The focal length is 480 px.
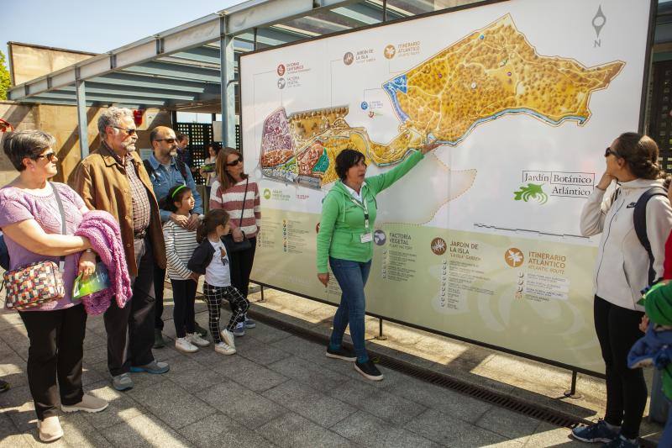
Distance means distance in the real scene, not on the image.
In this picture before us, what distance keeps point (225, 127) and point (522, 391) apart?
4.34 meters

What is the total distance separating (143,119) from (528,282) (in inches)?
491

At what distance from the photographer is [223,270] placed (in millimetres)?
4223

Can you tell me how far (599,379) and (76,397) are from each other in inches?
153

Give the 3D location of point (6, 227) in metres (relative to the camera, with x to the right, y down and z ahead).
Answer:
(-1.81, 0.02, 2.63)

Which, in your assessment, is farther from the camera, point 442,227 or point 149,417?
point 442,227

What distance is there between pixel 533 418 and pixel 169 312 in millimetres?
3905

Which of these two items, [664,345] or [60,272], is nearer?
[664,345]

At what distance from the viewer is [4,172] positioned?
10.6 meters

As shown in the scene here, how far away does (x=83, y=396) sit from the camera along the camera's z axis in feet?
10.8

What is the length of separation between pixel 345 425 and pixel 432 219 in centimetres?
168

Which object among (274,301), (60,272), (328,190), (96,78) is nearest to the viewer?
(60,272)

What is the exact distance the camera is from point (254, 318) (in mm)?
5277

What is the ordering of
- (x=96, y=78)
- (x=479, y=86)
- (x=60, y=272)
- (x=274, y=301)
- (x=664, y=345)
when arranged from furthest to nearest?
(x=96, y=78)
(x=274, y=301)
(x=479, y=86)
(x=60, y=272)
(x=664, y=345)

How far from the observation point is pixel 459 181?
3.64m

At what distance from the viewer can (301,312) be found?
214 inches

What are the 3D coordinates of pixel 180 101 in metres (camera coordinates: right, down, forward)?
(-4.05, -3.19, 12.47)

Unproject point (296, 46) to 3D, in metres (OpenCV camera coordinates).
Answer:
(-0.39, -1.74, 4.72)

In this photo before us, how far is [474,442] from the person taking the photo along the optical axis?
2949 mm

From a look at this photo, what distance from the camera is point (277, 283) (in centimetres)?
529

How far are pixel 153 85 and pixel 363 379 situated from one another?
28.8 feet

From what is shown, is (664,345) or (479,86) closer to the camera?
(664,345)

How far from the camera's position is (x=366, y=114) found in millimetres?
4203
